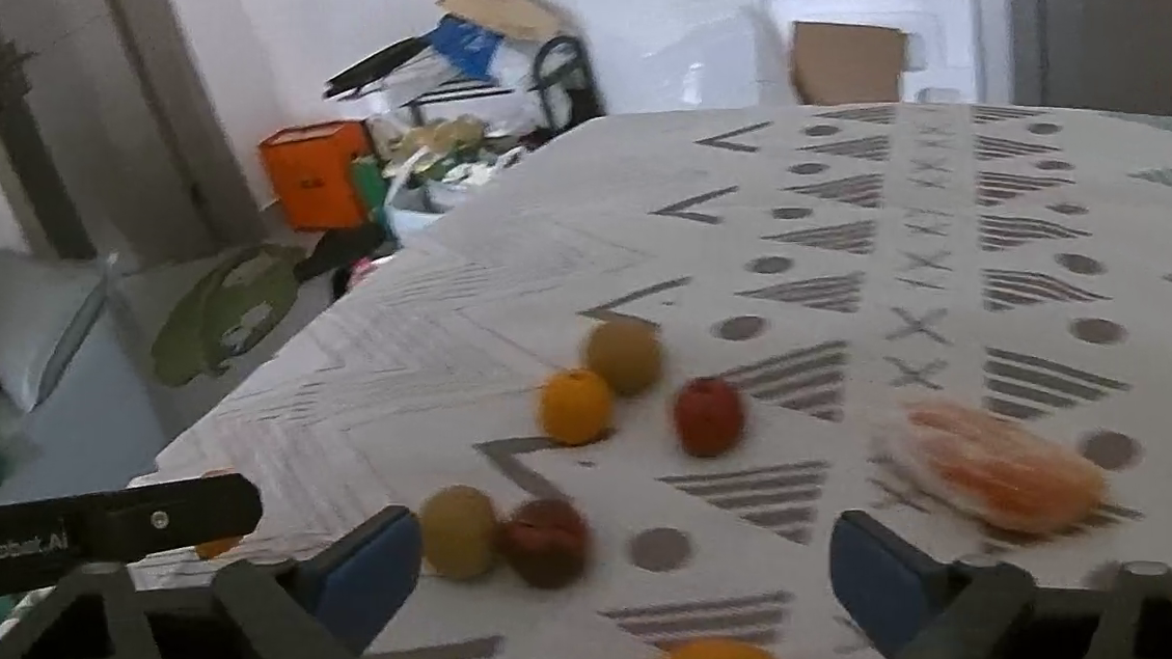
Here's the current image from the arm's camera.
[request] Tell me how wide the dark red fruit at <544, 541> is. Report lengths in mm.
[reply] 26
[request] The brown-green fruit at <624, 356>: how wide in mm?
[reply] 29
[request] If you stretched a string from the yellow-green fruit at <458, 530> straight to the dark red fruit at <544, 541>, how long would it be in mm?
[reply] 25
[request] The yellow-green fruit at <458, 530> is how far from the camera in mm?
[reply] 212
